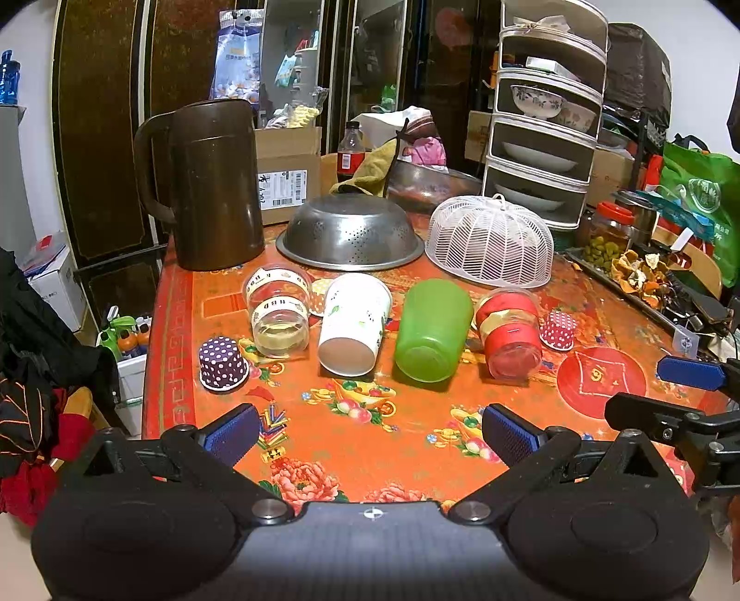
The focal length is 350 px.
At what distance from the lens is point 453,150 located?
1303 mm

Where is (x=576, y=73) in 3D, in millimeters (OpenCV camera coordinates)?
(397, -486, 430)

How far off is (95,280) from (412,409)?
1.17 m

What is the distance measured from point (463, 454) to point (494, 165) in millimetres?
594

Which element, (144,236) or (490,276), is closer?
(490,276)

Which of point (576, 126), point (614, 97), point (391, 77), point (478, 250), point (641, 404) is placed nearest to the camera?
point (641, 404)

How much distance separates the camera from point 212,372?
28.1 cm

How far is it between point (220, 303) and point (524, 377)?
368mm

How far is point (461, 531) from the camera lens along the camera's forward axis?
5.4 centimetres

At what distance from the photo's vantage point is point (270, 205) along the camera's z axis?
62.0cm

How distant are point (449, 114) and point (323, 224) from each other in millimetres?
1077

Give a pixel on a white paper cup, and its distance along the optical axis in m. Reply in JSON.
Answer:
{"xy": [354, 331], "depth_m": 0.289}

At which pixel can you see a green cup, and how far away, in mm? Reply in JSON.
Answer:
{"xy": [433, 331], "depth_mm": 293}

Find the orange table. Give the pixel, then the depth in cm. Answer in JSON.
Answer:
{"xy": [416, 439], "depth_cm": 26.8}

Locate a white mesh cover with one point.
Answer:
[493, 241]

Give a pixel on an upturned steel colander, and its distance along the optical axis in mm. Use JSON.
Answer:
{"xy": [352, 231], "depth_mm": 504}

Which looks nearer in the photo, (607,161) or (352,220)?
(352,220)

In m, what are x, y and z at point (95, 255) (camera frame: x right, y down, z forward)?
(-0.906, -0.239, 0.855)

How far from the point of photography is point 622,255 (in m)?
0.50

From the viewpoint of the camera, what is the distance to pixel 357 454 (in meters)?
0.25

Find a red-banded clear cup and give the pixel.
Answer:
(509, 333)

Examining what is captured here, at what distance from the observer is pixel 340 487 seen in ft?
0.75

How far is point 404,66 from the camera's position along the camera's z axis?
3.261 feet
